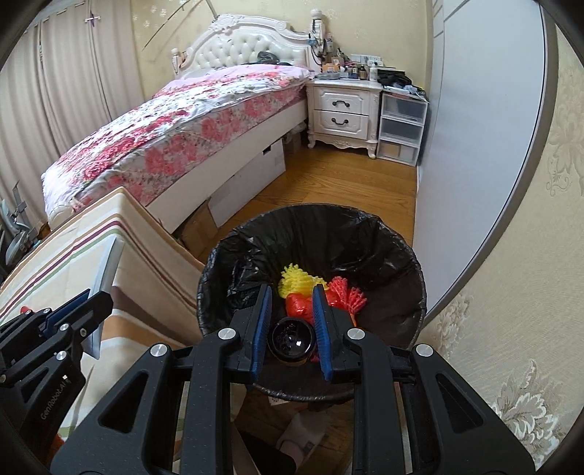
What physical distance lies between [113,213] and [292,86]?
4.334ft

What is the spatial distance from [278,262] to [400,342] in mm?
202

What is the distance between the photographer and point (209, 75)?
151.9 cm

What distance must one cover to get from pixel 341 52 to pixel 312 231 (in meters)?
1.831

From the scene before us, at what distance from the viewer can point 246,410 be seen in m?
0.539

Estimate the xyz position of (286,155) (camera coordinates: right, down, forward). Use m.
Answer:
(-0.046, -0.566, 1.533)

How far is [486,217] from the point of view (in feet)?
0.872

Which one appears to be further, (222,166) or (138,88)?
(138,88)

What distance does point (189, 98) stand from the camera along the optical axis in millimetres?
958

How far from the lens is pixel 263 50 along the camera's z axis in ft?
4.990

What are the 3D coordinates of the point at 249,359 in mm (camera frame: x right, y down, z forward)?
(-15, 43, 69)

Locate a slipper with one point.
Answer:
(302, 430)

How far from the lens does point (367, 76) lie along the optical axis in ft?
4.345

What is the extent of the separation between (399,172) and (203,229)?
4.304 feet

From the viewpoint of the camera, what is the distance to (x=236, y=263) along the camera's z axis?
301 millimetres

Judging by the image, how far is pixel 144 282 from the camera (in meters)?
0.243

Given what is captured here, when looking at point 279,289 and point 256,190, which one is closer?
point 279,289

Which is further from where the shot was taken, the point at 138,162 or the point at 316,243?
the point at 138,162

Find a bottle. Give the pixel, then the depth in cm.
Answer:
(291, 341), 10.6 cm
